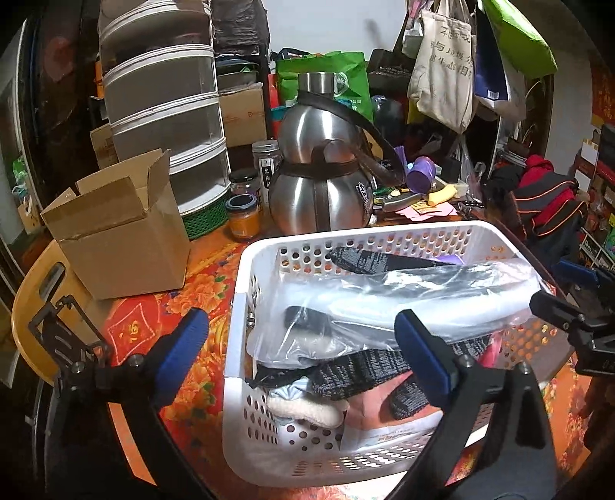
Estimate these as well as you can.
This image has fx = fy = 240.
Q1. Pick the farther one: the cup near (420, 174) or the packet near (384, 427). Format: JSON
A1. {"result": "cup"}

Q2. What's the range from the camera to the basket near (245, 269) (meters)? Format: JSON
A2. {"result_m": 0.200}

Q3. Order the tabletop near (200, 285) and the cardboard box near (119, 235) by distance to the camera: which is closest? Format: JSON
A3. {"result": "cardboard box"}

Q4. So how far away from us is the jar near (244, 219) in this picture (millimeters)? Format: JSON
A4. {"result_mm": 404}

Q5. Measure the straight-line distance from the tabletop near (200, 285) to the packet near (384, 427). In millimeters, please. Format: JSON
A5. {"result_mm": 323}

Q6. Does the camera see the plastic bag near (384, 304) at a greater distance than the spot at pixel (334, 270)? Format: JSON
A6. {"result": false}

